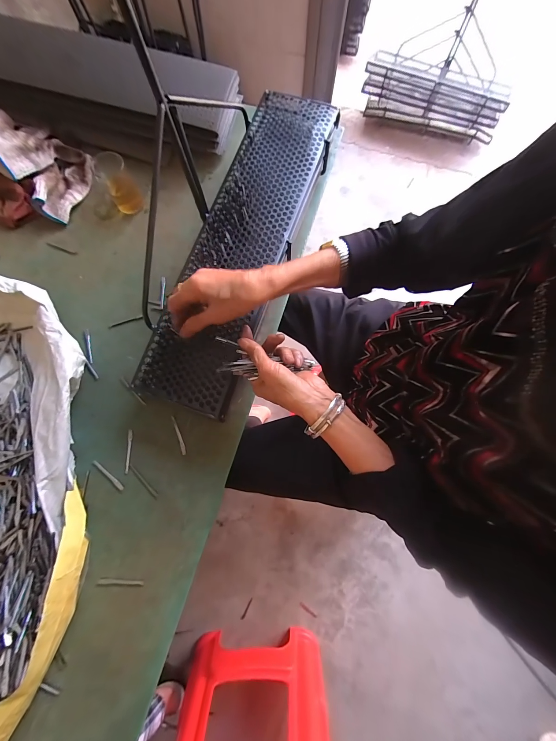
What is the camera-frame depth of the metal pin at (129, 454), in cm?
44.1
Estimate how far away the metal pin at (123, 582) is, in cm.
39.4
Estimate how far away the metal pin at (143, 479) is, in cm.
42.8
